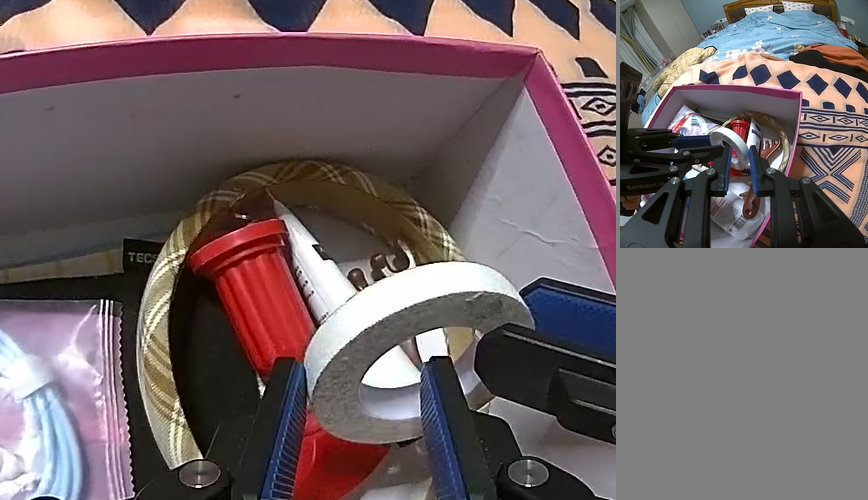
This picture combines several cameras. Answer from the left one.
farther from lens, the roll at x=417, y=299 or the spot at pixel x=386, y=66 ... the spot at pixel x=386, y=66
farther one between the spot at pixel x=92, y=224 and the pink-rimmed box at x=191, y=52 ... the spot at pixel x=92, y=224
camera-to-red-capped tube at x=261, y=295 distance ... 7 inches
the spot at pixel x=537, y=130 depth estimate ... 7 inches
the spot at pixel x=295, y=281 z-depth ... 7 inches
